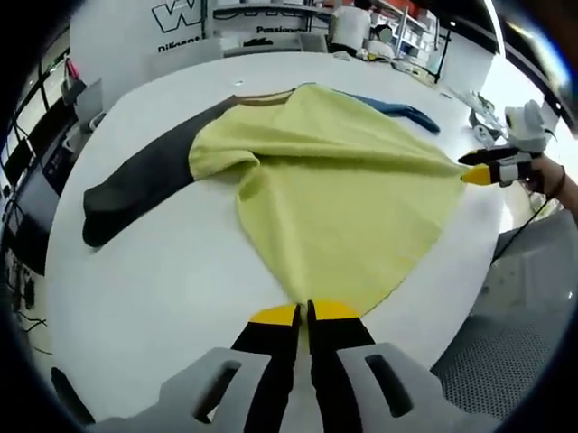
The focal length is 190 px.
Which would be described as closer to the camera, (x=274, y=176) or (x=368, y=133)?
(x=274, y=176)

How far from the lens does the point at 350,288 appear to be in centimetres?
12.7

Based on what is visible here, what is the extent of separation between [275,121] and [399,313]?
262mm

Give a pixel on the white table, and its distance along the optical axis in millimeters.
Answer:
(135, 271), 121 millimeters

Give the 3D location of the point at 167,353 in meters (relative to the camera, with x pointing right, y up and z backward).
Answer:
(-0.092, -0.100, -0.090)

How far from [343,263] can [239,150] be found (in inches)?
5.72

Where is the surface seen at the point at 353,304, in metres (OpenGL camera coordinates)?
(0.042, -0.062, -0.120)

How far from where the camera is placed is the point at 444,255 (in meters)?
0.146

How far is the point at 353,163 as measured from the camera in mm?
202

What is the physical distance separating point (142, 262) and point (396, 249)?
0.731 feet

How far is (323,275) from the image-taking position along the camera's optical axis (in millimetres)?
132

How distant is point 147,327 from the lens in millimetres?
97

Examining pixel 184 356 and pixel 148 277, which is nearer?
pixel 184 356

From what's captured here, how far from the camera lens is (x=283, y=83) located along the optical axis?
14.59 inches

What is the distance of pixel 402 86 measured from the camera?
55.8 centimetres

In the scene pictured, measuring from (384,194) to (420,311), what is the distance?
0.120 meters

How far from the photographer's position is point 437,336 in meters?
0.103

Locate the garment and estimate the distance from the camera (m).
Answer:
[343,207], 0.167 m

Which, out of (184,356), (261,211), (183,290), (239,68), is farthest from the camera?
(239,68)
